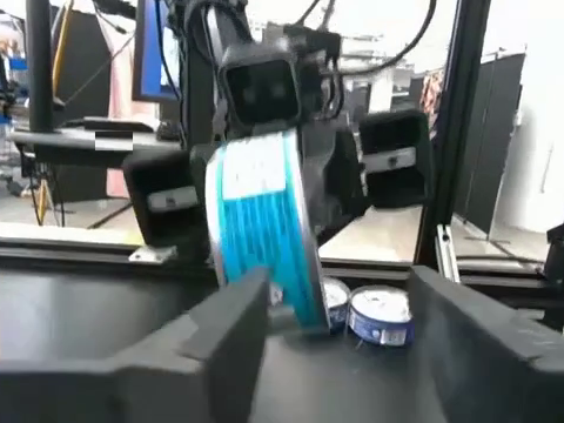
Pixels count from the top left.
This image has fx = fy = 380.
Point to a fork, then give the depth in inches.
There isn't a fork in this view.
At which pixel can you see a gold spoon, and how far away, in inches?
I can't spot any gold spoon.
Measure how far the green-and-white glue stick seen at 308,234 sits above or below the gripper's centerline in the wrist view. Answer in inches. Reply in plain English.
I don't see the green-and-white glue stick anywhere in the frame.
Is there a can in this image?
Yes.
